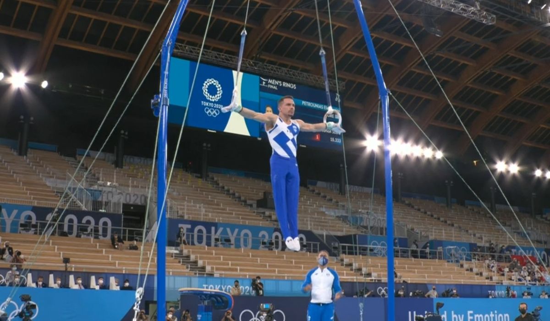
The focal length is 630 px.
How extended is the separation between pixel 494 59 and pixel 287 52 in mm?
11329

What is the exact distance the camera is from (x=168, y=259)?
20.6 metres

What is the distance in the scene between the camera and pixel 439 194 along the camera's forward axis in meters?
41.8

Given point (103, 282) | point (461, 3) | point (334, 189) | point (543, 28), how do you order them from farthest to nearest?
1. point (334, 189)
2. point (543, 28)
3. point (461, 3)
4. point (103, 282)

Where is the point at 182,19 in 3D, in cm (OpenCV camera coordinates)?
(-398, -606, 2716)

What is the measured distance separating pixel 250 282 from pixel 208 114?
6726 millimetres

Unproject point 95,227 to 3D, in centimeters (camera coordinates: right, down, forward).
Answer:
(-638, 238, 2244)

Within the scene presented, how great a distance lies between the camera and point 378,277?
23.3 m

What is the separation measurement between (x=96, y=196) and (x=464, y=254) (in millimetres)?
18118

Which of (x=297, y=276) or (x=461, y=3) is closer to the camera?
(x=297, y=276)

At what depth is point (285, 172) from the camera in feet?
24.6

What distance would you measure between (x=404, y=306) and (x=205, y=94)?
10094 millimetres

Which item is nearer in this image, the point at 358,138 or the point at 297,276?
the point at 297,276

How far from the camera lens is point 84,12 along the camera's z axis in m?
24.9

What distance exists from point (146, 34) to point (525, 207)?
102ft

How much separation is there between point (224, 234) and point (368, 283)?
6.96 m

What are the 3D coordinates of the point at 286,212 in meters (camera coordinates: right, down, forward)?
(0.13, 0.62, 7.50)

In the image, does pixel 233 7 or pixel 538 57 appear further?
pixel 538 57

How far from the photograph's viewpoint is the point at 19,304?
12234 millimetres

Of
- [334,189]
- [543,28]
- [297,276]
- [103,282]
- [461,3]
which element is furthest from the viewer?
[334,189]

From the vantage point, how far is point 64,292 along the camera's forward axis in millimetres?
12641

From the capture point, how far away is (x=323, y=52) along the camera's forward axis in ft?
28.4

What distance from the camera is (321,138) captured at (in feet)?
83.3
